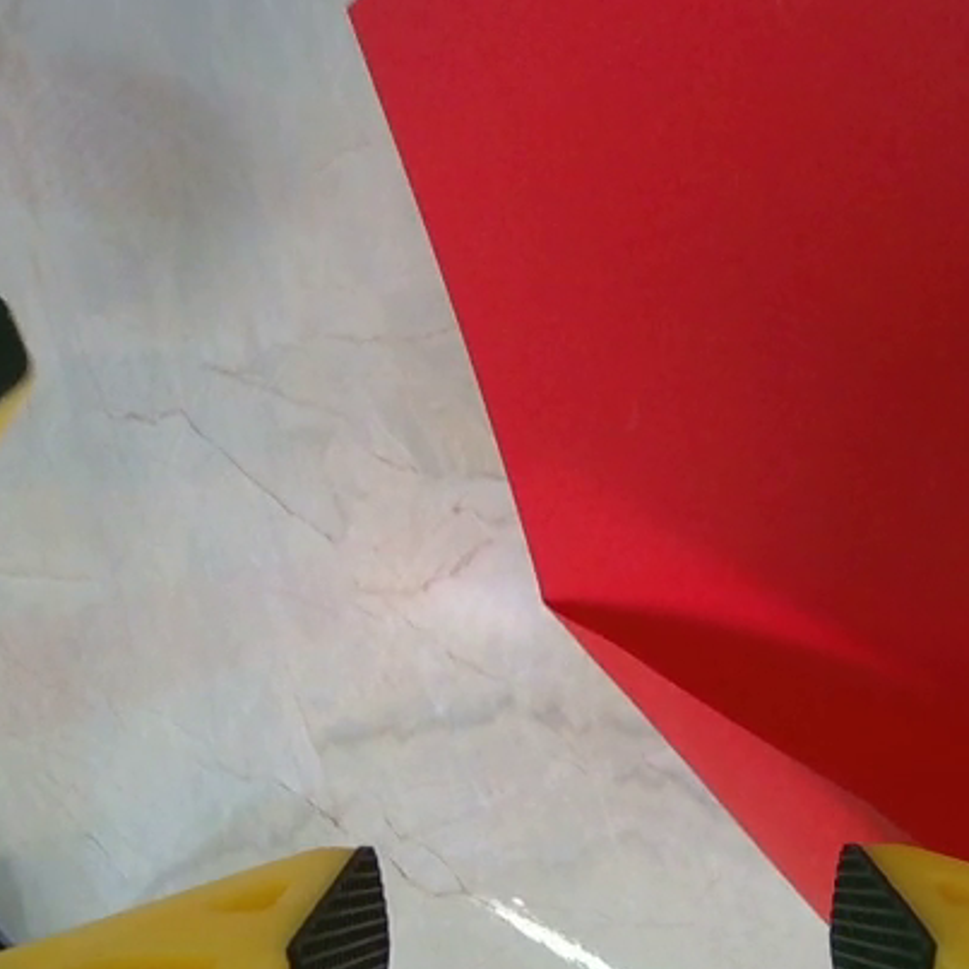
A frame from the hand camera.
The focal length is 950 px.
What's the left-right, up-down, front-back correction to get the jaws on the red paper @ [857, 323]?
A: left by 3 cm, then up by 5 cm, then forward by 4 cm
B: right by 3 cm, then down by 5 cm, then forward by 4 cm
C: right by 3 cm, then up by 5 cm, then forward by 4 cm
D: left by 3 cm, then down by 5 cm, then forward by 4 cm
C: right by 3 cm, then up by 5 cm, then forward by 4 cm
